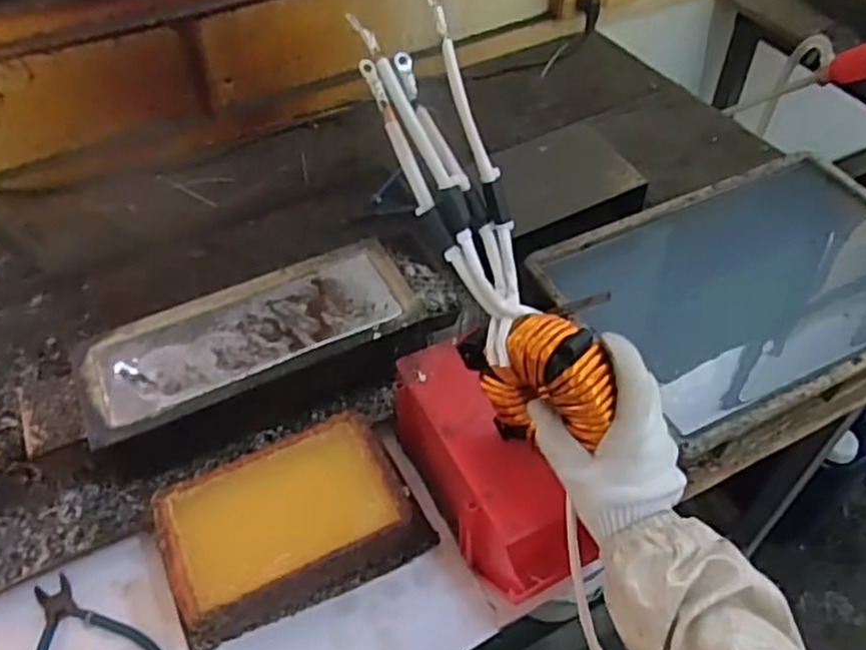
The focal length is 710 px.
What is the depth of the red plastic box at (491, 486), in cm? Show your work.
Endpoints: (417, 350), (549, 587)
Actual size ≈ 24.1 cm
Size in pixels = √((549 − 417)² + (587 − 350)²) = 271 px
Distance from the camera = focal length × actual size ÷ size in pixels = 710 × 24.1 ÷ 271 = 63.1 cm
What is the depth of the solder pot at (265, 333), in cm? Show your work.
Endpoints: (83, 417), (446, 275)
Actual size ≈ 41.6 cm
Size in pixels = √((446 − 83)² + (417 − 275)²) = 390 px
Distance from the camera = focal length × actual size ÷ size in pixels = 710 × 41.6 ÷ 390 = 75.7 cm
